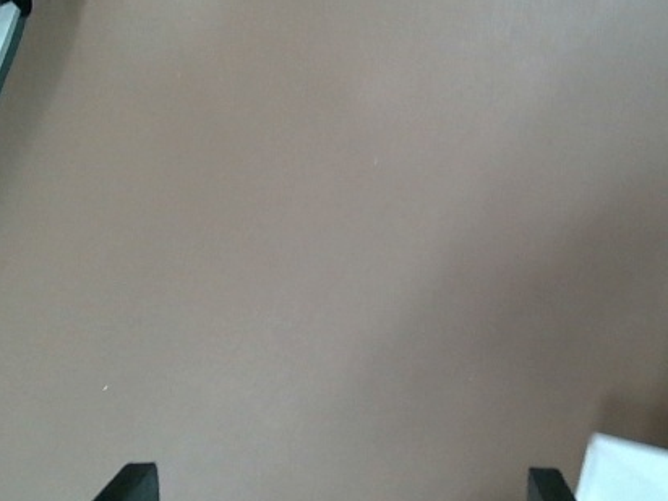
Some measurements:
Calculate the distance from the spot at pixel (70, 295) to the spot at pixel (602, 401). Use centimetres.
43.1 centimetres

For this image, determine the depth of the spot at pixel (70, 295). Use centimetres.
54.8 centimetres

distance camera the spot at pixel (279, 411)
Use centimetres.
50.4 centimetres

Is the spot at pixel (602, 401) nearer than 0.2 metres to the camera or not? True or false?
False

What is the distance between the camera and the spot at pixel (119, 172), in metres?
0.495 metres

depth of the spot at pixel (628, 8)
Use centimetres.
34.0 centimetres

